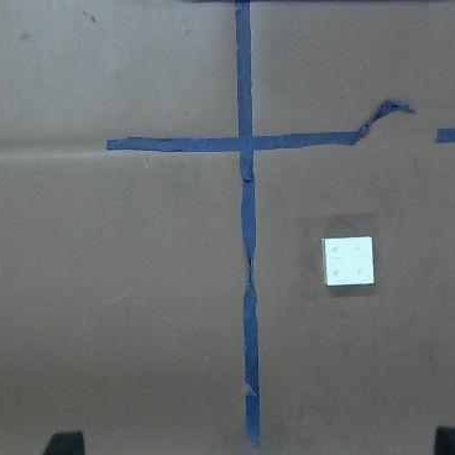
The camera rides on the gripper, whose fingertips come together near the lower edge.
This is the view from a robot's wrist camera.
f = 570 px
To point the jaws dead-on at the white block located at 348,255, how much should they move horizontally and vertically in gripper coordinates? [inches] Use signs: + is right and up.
[3.1, 0.9]
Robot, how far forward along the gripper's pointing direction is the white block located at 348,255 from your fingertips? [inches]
9.4
